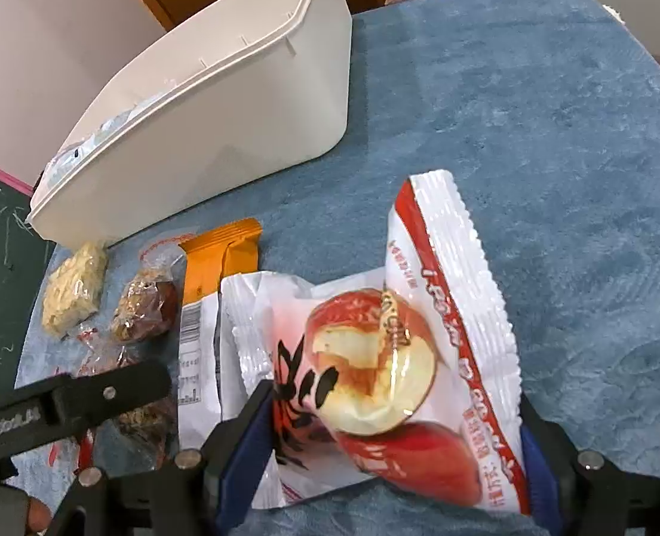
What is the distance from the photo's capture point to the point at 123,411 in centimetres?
11.2

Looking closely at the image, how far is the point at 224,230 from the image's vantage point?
0.188m

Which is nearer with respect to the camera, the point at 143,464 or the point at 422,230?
the point at 422,230

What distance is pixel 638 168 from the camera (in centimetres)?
12.2

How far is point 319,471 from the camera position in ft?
0.330

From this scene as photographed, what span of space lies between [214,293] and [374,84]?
177 mm

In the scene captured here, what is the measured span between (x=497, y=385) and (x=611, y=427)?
0.056m

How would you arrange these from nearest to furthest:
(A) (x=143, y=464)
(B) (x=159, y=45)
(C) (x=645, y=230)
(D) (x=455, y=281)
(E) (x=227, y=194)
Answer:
1. (D) (x=455, y=281)
2. (C) (x=645, y=230)
3. (A) (x=143, y=464)
4. (E) (x=227, y=194)
5. (B) (x=159, y=45)

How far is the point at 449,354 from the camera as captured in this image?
0.274 ft

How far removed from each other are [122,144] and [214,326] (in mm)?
131

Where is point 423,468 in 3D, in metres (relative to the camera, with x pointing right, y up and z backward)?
(0.022, -0.050, -0.079)

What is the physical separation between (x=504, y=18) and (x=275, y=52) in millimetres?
208

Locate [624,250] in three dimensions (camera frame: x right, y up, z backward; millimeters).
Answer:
(115, 9, -110)

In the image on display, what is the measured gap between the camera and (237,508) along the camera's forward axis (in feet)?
0.228

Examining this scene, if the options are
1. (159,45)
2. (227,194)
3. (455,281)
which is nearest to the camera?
(455,281)

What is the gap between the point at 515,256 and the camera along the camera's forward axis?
132 millimetres

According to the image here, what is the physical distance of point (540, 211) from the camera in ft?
0.445

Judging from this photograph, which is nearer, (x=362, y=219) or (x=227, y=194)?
(x=362, y=219)

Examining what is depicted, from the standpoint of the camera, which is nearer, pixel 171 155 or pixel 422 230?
pixel 422 230

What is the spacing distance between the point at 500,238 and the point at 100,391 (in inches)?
6.51

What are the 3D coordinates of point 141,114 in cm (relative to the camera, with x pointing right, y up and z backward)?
(-10.9, 8.6, -17.3)

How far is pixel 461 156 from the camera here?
169 millimetres

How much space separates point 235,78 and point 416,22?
20.4cm
